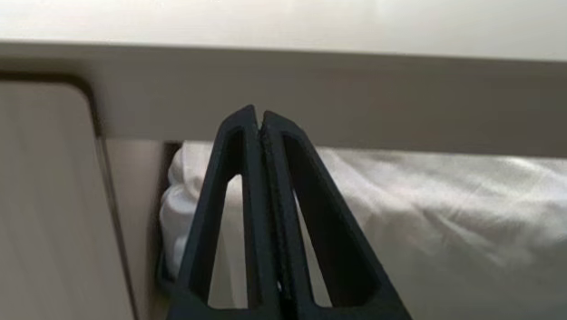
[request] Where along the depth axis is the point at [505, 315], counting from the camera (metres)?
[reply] The point at [505, 315] sits about 0.811 m away.
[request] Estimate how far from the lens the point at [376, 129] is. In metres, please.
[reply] I'd estimate 0.499 m.
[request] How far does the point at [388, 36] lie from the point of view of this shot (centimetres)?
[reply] The point at [388, 36] sits about 46.4 cm away.
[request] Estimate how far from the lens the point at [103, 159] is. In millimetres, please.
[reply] The depth is 528 mm.
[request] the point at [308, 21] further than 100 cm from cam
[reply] no
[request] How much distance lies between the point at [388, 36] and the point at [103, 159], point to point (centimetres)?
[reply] Estimated: 26.9 cm.
